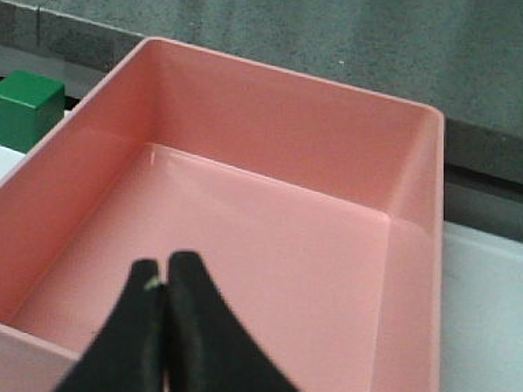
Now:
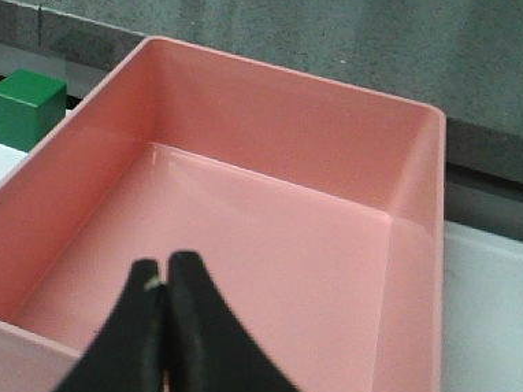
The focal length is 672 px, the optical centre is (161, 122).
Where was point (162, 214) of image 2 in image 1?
[160, 215]
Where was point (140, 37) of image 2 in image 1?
[138, 38]
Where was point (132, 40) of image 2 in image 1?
[130, 41]
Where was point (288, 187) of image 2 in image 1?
[286, 187]
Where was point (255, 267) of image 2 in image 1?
[253, 268]
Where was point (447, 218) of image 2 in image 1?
[445, 219]
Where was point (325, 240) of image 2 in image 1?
[323, 241]
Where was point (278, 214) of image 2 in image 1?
[277, 215]
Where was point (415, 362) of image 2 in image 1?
[414, 363]
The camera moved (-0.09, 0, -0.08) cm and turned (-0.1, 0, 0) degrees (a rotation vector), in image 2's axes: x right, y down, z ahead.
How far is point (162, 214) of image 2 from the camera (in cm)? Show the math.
Same point in image 1: (160, 215)
Lens distortion: small
Without the rotation = (160, 215) rotated by (0.1, 0, 0) degrees = (160, 214)
Shift in x = 160 − 162 = -2 px, too small to triangulate
Estimated depth ≈ 51.5 cm
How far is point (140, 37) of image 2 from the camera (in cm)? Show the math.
Same point in image 1: (138, 38)
Lens distortion: small
Without the rotation = (138, 38) rotated by (0.1, 0, 0) degrees = (138, 37)
Shift in x = 138 − 140 = -2 px, too small to triangulate
Estimated depth ≈ 57.3 cm
